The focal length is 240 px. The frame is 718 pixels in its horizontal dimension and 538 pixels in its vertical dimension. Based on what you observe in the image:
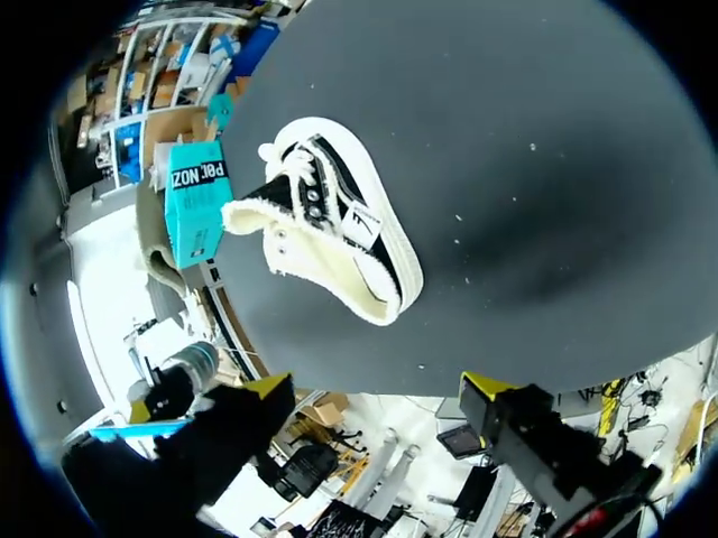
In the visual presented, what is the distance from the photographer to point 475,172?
0.566ft

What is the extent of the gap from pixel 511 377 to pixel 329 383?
0.367 m

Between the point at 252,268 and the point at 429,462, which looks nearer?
the point at 252,268

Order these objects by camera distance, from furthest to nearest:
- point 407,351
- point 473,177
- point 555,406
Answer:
point 555,406 > point 407,351 > point 473,177

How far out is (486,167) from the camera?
0.165 meters

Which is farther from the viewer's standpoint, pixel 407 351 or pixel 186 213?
pixel 186 213

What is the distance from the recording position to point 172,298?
219.3 cm

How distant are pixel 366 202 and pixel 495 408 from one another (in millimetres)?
198

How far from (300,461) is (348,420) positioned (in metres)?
0.701

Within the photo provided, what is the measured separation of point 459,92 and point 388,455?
2.182m

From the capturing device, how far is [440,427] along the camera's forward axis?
960 millimetres

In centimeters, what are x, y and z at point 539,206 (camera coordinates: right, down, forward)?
(13.5, -6.5, 15.1)

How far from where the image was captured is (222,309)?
119.7 cm

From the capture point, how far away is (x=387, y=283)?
21.1cm

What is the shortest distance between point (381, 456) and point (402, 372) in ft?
5.995

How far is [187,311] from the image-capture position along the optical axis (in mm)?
2282

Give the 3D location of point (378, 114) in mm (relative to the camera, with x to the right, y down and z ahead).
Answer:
(4, -180, 199)

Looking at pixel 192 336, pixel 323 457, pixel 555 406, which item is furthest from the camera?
pixel 192 336

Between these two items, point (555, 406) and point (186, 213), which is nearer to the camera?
point (186, 213)

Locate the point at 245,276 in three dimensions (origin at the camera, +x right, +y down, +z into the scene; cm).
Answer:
(-33.3, -2.6, 54.1)

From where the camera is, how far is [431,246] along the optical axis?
225 millimetres

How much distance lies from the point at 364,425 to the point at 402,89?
245.1 centimetres

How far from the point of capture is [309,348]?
1.488ft
